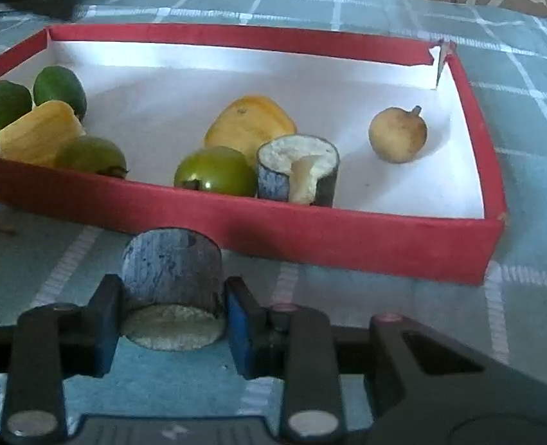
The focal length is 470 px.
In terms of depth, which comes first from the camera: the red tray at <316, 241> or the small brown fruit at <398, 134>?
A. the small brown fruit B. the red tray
B
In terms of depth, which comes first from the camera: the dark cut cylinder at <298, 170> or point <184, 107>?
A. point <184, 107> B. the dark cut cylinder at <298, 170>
B
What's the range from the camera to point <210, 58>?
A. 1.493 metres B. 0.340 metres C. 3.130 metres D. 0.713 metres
B
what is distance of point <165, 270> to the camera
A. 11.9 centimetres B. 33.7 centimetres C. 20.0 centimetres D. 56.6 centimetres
A
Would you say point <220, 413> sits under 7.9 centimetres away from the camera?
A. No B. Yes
A
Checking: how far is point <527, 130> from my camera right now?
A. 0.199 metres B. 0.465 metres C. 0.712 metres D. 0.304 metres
D
